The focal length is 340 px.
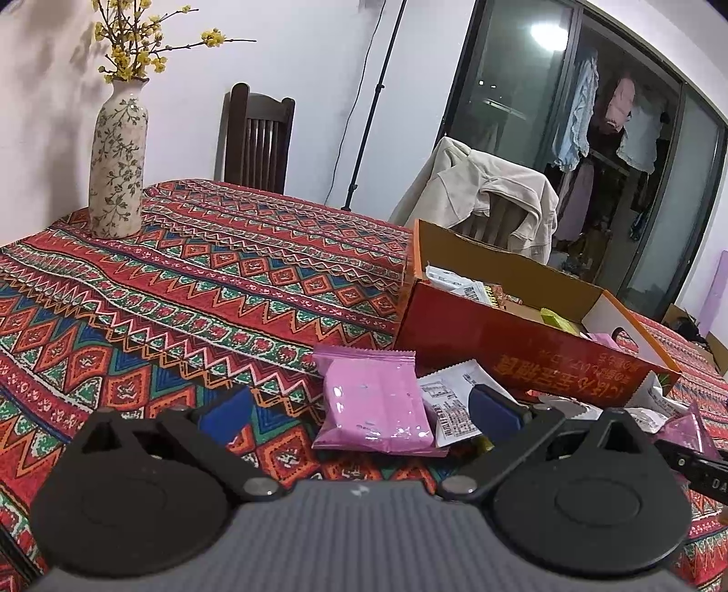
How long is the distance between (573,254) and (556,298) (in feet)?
12.115

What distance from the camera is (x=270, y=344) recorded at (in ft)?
0.819

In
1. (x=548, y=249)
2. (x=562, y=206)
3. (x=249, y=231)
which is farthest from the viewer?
(x=562, y=206)

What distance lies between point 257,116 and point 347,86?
85.5cm

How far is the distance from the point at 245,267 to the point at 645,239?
264.6cm

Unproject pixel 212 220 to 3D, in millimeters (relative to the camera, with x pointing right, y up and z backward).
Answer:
(-212, 118, -442)

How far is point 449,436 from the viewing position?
0.176 metres

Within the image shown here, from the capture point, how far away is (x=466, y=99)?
5.332ft

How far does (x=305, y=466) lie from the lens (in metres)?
0.165

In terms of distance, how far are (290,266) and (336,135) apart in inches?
54.31

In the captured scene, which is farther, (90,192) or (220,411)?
(90,192)

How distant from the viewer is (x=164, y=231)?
1.211ft

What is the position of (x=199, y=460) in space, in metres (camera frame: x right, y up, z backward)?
(-0.037, -0.036, -0.065)

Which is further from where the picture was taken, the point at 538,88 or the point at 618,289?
the point at 618,289

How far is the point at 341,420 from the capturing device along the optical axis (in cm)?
17.5

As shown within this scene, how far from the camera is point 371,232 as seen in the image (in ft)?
1.879

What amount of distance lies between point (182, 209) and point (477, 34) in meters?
1.942

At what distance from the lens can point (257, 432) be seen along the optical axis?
0.576 ft

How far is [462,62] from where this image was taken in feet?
4.960

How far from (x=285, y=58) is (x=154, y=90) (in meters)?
0.567

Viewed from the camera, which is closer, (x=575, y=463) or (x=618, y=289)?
(x=575, y=463)

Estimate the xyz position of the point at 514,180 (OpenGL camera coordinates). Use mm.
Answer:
(537, 433, -1058)

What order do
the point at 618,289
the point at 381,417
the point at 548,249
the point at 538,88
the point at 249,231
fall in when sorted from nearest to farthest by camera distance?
1. the point at 381,417
2. the point at 249,231
3. the point at 548,249
4. the point at 538,88
5. the point at 618,289
